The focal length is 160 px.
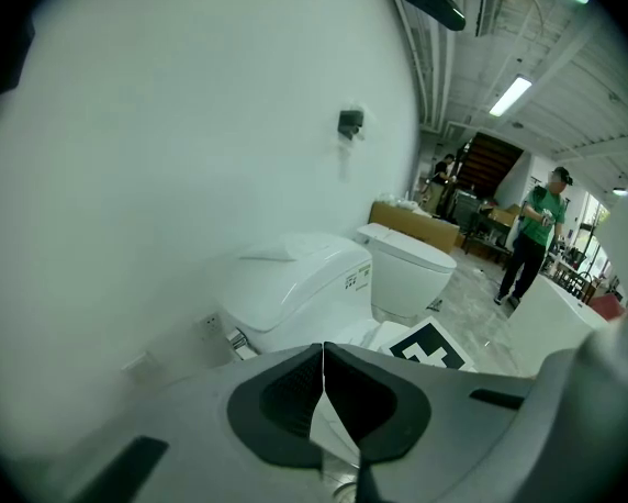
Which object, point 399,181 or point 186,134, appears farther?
point 399,181

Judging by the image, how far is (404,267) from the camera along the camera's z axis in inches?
36.36

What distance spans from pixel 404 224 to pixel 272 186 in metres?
1.284

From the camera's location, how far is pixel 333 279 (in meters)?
0.326

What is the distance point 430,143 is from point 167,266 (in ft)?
18.712

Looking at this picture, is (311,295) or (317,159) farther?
(317,159)

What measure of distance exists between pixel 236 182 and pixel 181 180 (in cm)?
14.3

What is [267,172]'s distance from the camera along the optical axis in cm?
47.9

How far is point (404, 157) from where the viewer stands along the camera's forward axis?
2.226 meters

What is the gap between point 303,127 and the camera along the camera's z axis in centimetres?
52.0

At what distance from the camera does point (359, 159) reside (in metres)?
0.962

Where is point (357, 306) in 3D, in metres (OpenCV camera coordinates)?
(0.128, 0.164, 0.466)

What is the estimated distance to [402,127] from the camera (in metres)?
1.629

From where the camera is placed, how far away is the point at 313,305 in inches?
11.39

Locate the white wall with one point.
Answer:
(159,146)

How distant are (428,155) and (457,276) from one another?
385.2 cm

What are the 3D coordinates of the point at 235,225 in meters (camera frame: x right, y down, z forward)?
(-0.226, -0.076, 0.456)

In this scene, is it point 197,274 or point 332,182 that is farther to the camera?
point 332,182
